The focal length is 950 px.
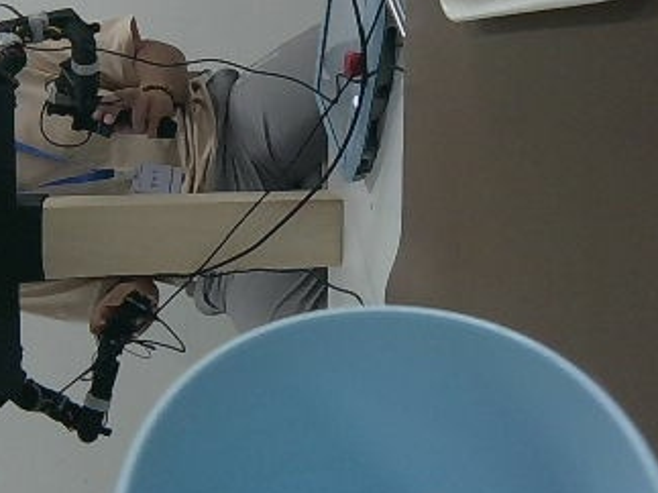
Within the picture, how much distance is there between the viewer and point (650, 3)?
1.167ft

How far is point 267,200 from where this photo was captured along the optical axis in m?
1.250

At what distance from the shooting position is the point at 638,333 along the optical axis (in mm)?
376

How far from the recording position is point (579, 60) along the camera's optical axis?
16.15 inches

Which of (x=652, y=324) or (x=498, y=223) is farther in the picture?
(x=498, y=223)

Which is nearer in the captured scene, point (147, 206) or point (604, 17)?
point (604, 17)

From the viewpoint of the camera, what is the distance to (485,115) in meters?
0.514

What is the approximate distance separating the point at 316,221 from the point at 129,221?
24.6 centimetres

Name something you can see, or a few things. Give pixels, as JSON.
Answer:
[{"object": "cup", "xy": [398, 485]}]

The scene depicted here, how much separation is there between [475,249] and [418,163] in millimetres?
114

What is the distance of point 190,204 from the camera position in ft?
4.055

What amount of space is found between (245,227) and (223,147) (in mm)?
411

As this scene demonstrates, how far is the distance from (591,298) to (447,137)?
192mm

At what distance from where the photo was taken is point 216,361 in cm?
18.6

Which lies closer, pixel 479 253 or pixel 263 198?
pixel 479 253

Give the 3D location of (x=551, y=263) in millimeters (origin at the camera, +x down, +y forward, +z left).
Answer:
(8, 446, -104)

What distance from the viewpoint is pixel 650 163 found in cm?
36.2

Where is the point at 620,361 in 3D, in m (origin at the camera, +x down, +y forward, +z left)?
(0.047, 0.391, -0.118)
